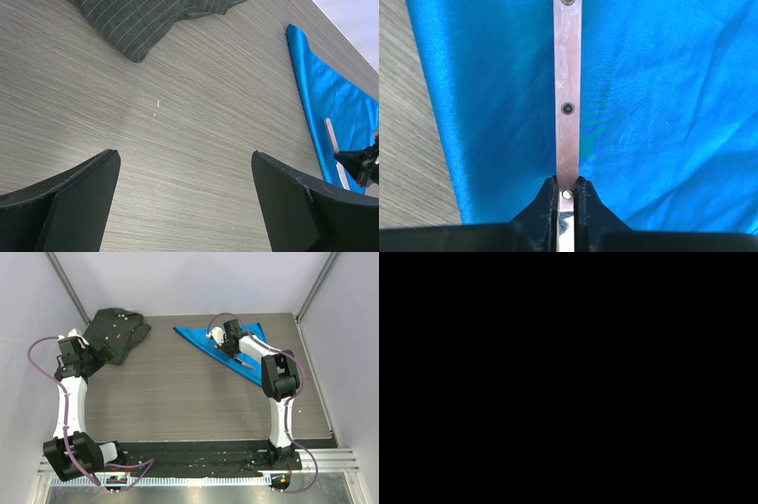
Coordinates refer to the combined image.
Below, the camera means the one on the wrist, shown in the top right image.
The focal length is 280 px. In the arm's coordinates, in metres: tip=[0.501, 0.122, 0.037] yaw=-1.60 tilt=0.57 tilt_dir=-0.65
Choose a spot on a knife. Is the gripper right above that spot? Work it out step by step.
Knife: at (567, 90)
Where the gripper would land: (571, 187)
Error right in the image ≈ -0.002 m
Error up in the image ≈ 0.052 m
Image right, in the arm's axes = (cos(yaw), sin(yaw)) = (cos(-1.60), sin(-1.60)) = (-0.029, -1.000)
Image up, in the arm's axes = (-sin(yaw), cos(yaw)) = (1.000, -0.029)
Move = error right × image right + error up × image up = -0.002 × (-0.029, -1.000) + 0.052 × (1.000, -0.029) = (0.052, 0.000) m
Target = tip + move = (0.501, 0.122) + (0.052, 0.000) = (0.553, 0.122) m
Length of the move = √(0.052² + 0.000²) = 0.052 m
Lined up (within 0.02 m)? 0.052 ≥ 0.02, so no
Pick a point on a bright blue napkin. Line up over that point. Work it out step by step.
Bright blue napkin: at (690, 90)
Where the gripper would land: (571, 187)
Error right in the image ≈ 0.080 m
Error up in the image ≈ 0.045 m
Image right, in the arm's axes = (cos(yaw), sin(yaw)) = (cos(-1.60), sin(-1.60)) = (-0.029, -1.000)
Image up, in the arm's axes = (-sin(yaw), cos(yaw)) = (1.000, -0.029)
Move = error right × image right + error up × image up = 0.080 × (-0.029, -1.000) + 0.045 × (1.000, -0.029) = (0.043, -0.081) m
Target = tip + move = (0.501, 0.122) + (0.043, -0.081) = (0.544, 0.041) m
Length of the move = √(0.043² + (-0.081)²) = 0.092 m
Lined up before moving (within 0.02 m)? 0.092 ≥ 0.02, so no
